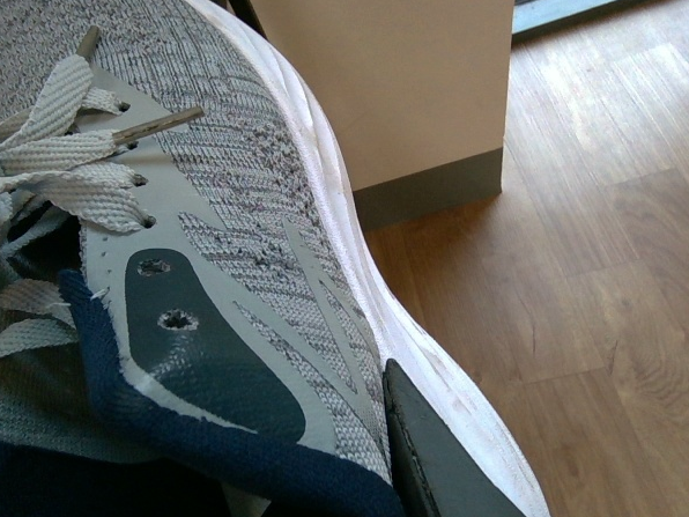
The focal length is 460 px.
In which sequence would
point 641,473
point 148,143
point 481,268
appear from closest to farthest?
point 148,143 → point 641,473 → point 481,268

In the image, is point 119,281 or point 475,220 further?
point 475,220

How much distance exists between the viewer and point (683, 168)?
723 mm

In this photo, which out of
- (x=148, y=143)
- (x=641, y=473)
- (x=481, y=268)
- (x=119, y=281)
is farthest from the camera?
(x=481, y=268)

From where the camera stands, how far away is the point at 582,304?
65.1 cm

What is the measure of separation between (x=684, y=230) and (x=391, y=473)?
78.3 centimetres

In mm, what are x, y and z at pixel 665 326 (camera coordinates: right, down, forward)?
(432, 92, 620)

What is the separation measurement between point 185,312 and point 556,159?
0.827 m

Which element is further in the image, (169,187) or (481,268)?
(481,268)

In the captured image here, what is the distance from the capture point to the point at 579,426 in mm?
581

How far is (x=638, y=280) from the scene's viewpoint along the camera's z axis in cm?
65.1

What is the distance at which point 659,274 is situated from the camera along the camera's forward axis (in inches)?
25.63

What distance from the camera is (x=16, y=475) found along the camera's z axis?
10.0 cm

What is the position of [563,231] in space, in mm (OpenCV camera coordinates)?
(336, -41, 711)

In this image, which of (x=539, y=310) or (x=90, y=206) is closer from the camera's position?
(x=90, y=206)

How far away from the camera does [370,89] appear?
531 mm

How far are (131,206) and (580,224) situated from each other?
2.449 feet

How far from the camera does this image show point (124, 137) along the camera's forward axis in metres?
0.092

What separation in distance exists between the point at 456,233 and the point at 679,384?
1.193ft

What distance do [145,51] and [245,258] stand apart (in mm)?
75

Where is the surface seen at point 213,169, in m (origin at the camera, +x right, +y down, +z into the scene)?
(-0.027, -0.018, 0.095)

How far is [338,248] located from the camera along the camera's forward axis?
0.371 ft
